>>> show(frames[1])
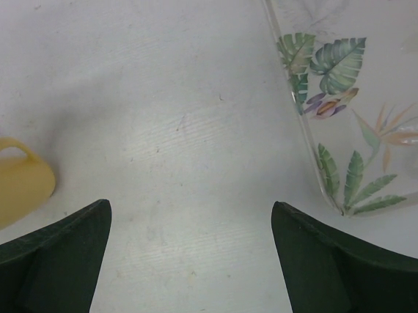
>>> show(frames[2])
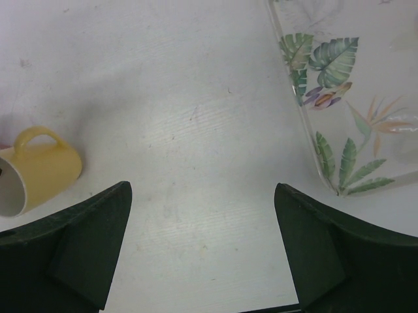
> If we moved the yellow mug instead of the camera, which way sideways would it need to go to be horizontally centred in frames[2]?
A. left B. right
B. right
